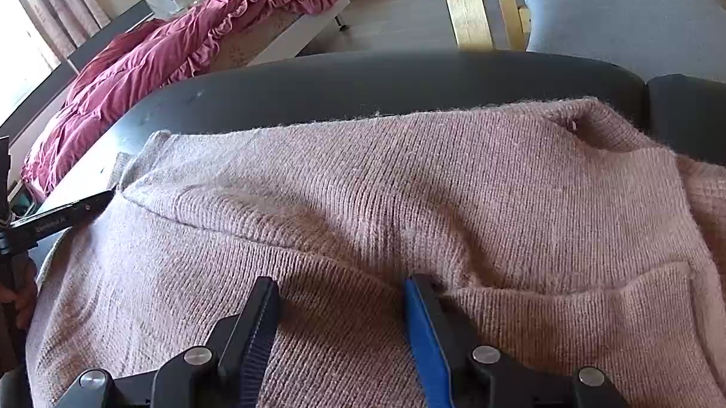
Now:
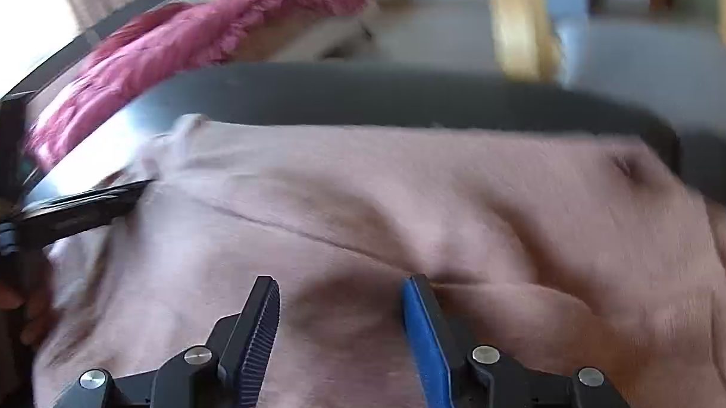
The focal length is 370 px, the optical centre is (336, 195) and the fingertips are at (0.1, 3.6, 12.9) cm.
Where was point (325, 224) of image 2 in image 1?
[263, 226]
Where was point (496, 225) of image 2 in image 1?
[432, 209]
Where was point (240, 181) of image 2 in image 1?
[189, 191]
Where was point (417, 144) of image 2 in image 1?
[350, 134]
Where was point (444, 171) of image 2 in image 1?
[375, 159]
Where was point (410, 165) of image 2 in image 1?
[342, 157]
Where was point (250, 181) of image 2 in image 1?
[197, 191]
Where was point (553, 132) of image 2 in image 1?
[496, 101]
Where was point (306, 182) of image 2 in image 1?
[246, 186]
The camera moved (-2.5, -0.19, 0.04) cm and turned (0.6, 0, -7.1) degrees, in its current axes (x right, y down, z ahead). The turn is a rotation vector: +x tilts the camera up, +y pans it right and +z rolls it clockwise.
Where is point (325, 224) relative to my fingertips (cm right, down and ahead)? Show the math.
In image 1: (263, 226)
Lens distortion: small
Corrected for the turn = (263, 226) rotated by (-0.6, 0, 7.1) degrees = (259, 221)
Disparity in x = 259 - 325 = -66 px
Pixels from centre = 259 - 336 = -77 px
Depth = (focal length * move right - pixels from centre * move ahead) / disparity = (370 * (-2.5) - (-77) * 0.04) / (-66) = (-925 - (-3.08)) / (-66) = -921.92 / (-66) = 14.0 cm
Right of the camera = (x - centre x) * depth / focal length = (325 - 336) * 14.0 / 370 = -0.4 cm
Down from the camera = (y - centre y) * depth / focal length = (224 - 195) * 14.0 / 370 = 1.1 cm
Offset = (right, down, depth) - fingertips = (-0.4, 1.1, 14.0) - (0.1, 3.6, 12.9) = (-0.5, -2.5, 1.1) cm
Between the fingers? no
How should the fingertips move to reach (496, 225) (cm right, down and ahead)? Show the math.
In image 1: (432, 209)
Lens distortion: too large to triangulate
Estimated depth ≈ 12.1 cm
Right of the camera ≈ 5.6 cm
Down from the camera ≈ 1.0 cm
Offset = (right, down, depth) - fingertips = (5.6, 1.0, 12.1) - (0.1, 3.6, 12.9) = (5.5, -2.6, -0.8) cm
Between the fingers? no
